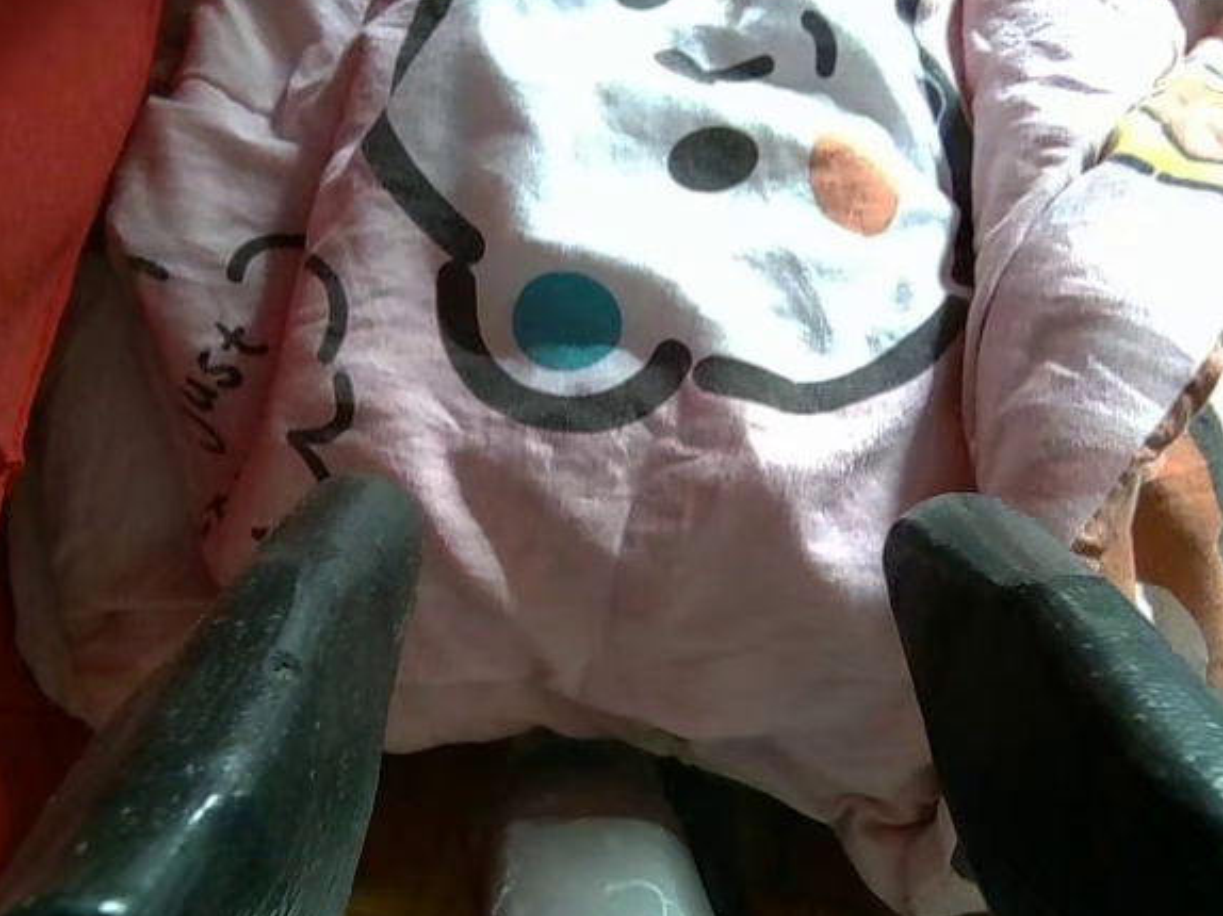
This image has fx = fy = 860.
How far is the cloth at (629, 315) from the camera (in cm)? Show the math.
Real size ≈ 27.0 cm
Edges: (127, 152), (1120, 476)
Apparent size = √((1120 - 127)² + (476 - 152)²) = 1045 px
Distance = focal length × real size / apparent size = 860 × 27.0 / 1045 = 22.2 cm
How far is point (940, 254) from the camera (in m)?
0.230
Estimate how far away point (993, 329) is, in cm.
21.1
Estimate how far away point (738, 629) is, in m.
0.225
